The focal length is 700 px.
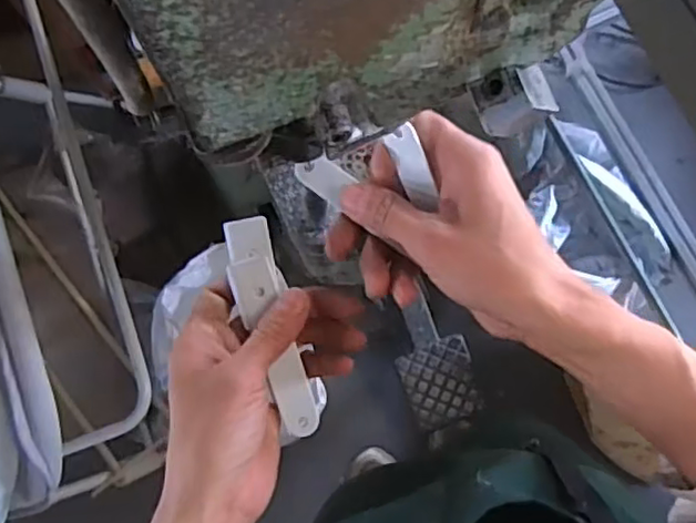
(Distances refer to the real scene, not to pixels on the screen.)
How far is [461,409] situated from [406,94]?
1.08 meters

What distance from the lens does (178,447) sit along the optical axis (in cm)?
32.5

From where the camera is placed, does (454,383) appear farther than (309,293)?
Yes

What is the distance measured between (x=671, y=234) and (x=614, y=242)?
0.11 metres

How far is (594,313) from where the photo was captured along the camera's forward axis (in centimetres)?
30.3

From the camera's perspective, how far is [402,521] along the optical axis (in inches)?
18.60

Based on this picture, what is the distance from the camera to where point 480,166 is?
0.32m

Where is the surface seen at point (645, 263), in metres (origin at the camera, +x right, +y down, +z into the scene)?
(0.567, 0.003, 1.330)

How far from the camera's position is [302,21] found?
0.15 metres

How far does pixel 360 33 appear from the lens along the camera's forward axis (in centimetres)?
17.1

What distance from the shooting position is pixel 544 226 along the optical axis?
4.205 ft

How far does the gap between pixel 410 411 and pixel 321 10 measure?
116.6cm

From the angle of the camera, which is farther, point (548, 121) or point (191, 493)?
point (548, 121)

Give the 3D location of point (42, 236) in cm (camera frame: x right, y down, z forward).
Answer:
(-56.6, -4.6, 129.6)

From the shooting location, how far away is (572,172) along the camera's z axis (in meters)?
1.34

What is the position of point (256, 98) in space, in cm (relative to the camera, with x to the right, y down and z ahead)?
(-2.3, -4.2, 17.9)

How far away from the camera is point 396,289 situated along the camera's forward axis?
1.092 feet

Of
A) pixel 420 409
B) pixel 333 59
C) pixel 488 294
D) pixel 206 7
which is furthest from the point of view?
pixel 420 409

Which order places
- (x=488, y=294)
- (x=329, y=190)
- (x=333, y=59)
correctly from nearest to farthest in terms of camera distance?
(x=333, y=59)
(x=488, y=294)
(x=329, y=190)

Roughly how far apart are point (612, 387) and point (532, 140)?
1120 mm

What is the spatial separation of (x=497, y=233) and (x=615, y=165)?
3.874 feet

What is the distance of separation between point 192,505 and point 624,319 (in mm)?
208

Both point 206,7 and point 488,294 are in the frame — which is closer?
point 206,7
